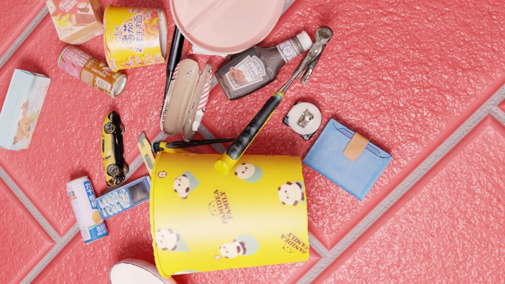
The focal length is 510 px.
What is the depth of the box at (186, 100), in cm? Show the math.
Edges: (194, 60), (173, 136)
Actual size ~ 15.9 cm
Size in pixels = sqrt((194 - 173)**2 + (136 - 60)**2) = 79 px
Depth = focal length * actual size / size in pixels = 510 * 15.9 / 79 = 102.6 cm
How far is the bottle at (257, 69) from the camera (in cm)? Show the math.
Edges: (220, 86), (311, 38)
Actual size ~ 20.1 cm
Size in pixels = sqrt((311 - 220)**2 + (86 - 38)**2) = 103 px
Depth = focal length * actual size / size in pixels = 510 * 20.1 / 103 = 99.5 cm
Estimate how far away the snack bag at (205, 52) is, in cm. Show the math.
Edges: (189, 46), (229, 58)
Actual size ~ 8.5 cm
Size in pixels = sqrt((229 - 189)**2 + (58 - 46)**2) = 42 px
Depth = focal length * actual size / size in pixels = 510 * 8.5 / 42 = 103.2 cm
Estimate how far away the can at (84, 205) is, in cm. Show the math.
Edges: (75, 179), (96, 239)
Actual size ~ 13.6 cm
Size in pixels = sqrt((96 - 75)**2 + (239 - 179)**2) = 64 px
Depth = focal length * actual size / size in pixels = 510 * 13.6 / 64 = 108.4 cm
